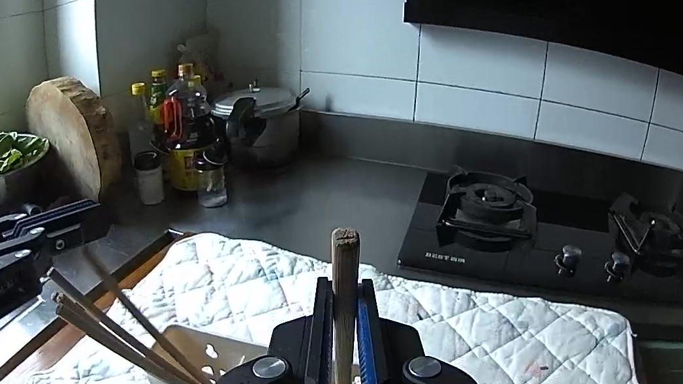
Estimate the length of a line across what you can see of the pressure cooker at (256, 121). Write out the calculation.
Physical size ~ 20.0 cm
Edges: (248, 167), (262, 87)
Apparent size = sqrt((262 - 248)**2 + (167 - 87)**2) = 81 px
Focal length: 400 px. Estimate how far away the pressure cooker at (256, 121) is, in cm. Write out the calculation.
Depth = focal length * physical size / apparent size = 400 * 20.0 / 81 = 98.8 cm
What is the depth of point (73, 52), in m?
0.783
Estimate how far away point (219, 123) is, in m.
0.888
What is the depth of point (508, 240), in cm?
73.3
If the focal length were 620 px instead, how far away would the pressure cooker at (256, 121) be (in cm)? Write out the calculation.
Depth = focal length * physical size / apparent size = 620 * 20.0 / 81 = 153.1 cm
